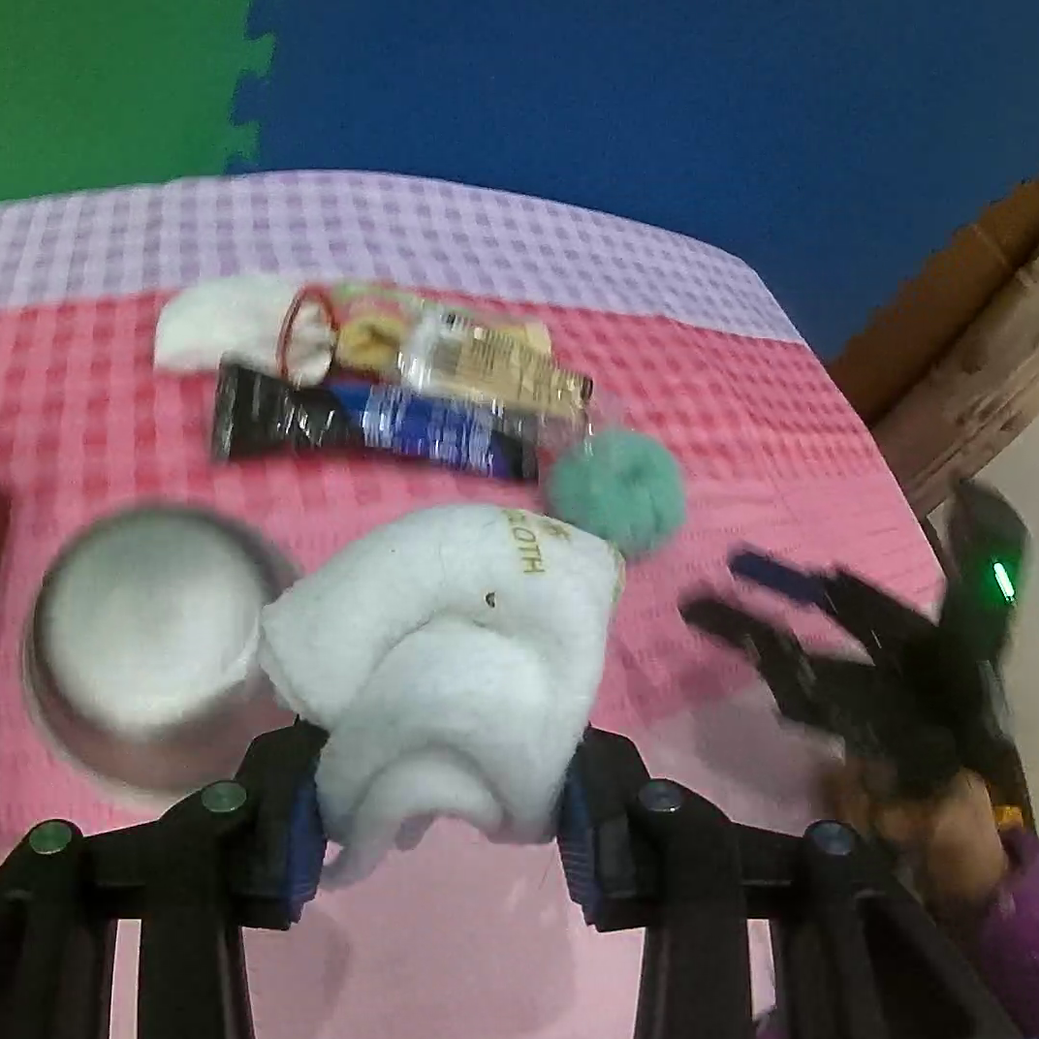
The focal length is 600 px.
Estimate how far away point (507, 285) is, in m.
0.408
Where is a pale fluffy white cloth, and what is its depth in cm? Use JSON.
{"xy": [445, 649], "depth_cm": 9.9}
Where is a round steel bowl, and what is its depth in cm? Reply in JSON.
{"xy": [143, 679], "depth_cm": 16.9}
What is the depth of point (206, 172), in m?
0.382
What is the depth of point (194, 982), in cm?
4.4
